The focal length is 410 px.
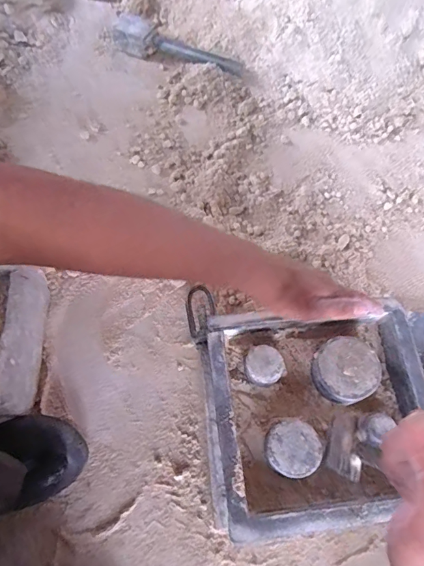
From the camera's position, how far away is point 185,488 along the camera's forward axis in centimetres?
52.8

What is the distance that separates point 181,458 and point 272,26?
2.363 ft

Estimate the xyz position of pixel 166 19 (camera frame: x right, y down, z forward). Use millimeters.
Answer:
(-90, -517, 836)

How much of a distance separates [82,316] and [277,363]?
0.303m

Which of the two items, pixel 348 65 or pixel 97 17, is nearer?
pixel 348 65

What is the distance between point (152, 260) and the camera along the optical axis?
0.326 metres

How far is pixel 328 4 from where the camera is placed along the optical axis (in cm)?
70.4

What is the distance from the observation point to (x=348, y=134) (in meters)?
0.755

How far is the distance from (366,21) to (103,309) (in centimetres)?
63.5

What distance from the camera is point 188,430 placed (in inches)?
21.91

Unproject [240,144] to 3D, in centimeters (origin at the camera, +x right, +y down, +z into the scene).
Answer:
(4.9, -24.1, 73.3)

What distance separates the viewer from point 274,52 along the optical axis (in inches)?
29.33

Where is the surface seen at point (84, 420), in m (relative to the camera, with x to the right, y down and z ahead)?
(-0.174, 0.188, 0.554)

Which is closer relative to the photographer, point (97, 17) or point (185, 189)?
point (185, 189)

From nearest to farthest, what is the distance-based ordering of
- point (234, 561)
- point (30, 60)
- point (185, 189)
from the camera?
1. point (234, 561)
2. point (185, 189)
3. point (30, 60)

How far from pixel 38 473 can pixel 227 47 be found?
751 millimetres

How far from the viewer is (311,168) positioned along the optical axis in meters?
0.726

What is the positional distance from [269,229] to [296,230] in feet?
0.146

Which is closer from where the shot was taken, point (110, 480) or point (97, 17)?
point (110, 480)

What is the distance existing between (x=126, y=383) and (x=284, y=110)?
0.553 meters

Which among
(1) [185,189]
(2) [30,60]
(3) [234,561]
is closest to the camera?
(3) [234,561]

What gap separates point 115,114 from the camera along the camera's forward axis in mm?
752

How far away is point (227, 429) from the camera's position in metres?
0.443
